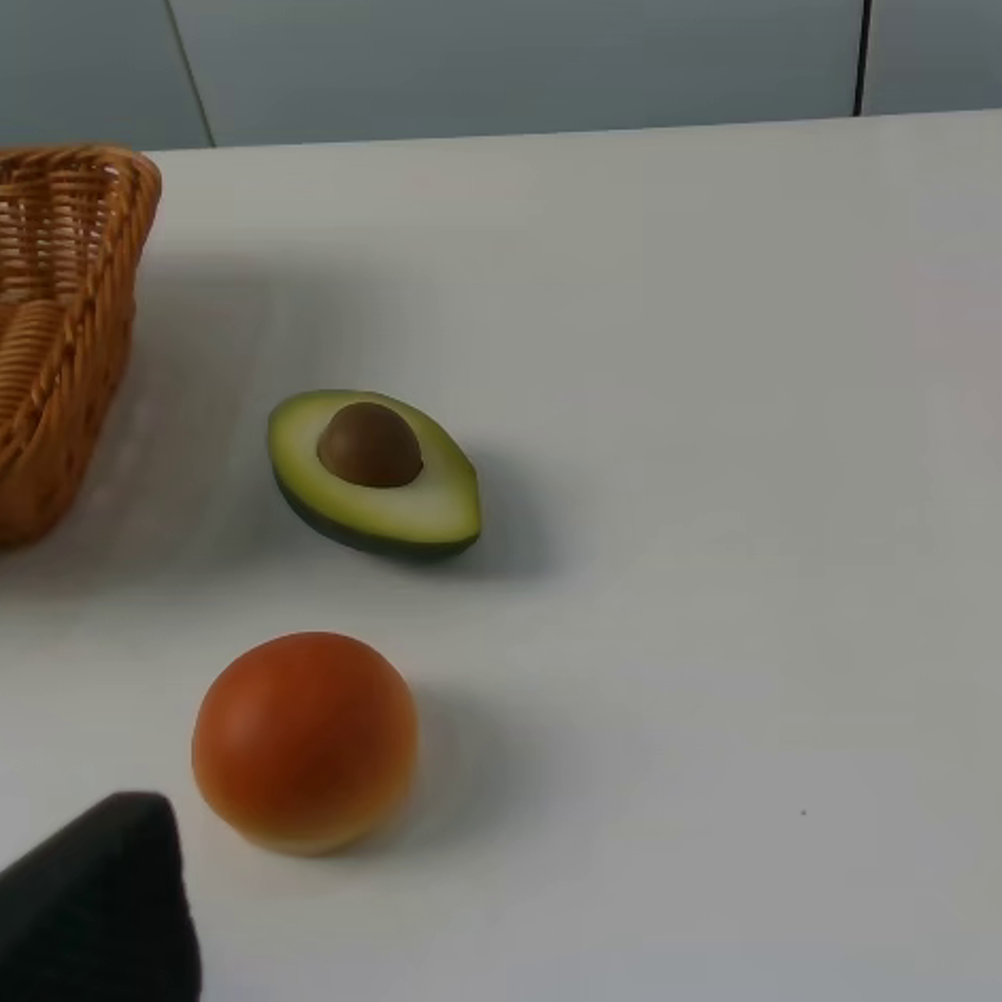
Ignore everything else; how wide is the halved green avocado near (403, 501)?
It measures about 7.4 cm.
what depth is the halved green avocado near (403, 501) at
The depth is 46.6 cm.
